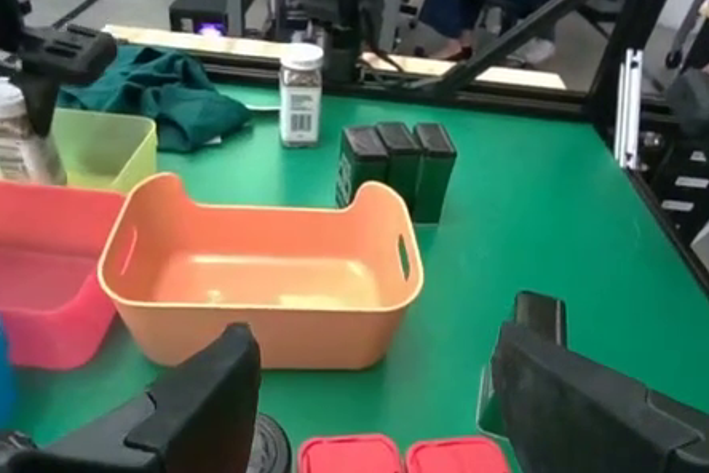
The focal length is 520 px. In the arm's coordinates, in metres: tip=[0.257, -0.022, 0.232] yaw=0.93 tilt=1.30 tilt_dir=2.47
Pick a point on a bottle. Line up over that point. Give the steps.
Bottle: pixel (16, 143)
Where the gripper would land: below the picture
Error right in the picture ≈ -0.266 m
Error up in the picture ≈ 0.338 m
Picture right, in the arm's axes = (cos(yaw), sin(yaw)) = (cos(0.93), sin(0.93)) = (0.598, 0.802)
Picture up, in the arm's axes = (-sin(yaw), cos(yaw)) = (-0.802, 0.598)
Move = error right × picture right + error up × picture up = -0.266 × (0.598, 0.802) + 0.338 × (-0.802, 0.598) = (-0.430, -0.011) m
Goal = tip + move = (0.257, -0.022) + (-0.430, -0.011) = (-0.173, -0.033) m
Length of the move = √((-0.430)² + (-0.011)²) = 0.430 m
Already lined up (within 0.02 m)? 0.430 ≥ 0.02, so no
